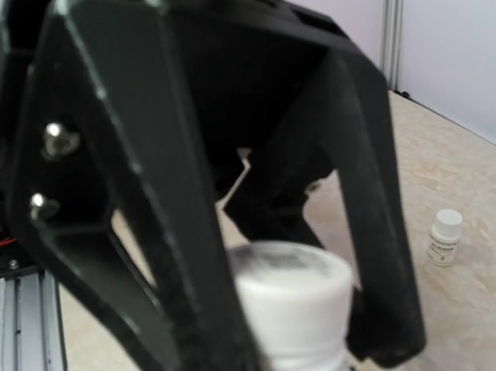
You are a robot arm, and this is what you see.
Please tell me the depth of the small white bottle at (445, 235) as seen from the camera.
Its depth is about 45.3 cm.
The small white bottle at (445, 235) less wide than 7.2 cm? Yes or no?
Yes.
